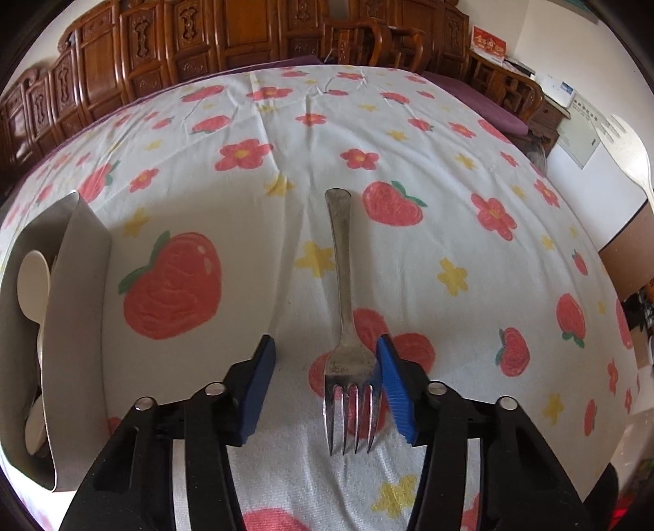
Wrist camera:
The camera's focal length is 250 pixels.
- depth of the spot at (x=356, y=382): 10.7 cm.
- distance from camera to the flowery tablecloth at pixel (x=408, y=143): 23.6 cm.
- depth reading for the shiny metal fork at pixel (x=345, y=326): 13.4 cm.
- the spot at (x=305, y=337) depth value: 13.1 cm.
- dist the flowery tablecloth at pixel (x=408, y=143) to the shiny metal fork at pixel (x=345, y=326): 21.7 cm.
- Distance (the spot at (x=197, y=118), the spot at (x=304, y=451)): 37.1 cm.
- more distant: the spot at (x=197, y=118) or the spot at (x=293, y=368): The spot at (x=197, y=118).
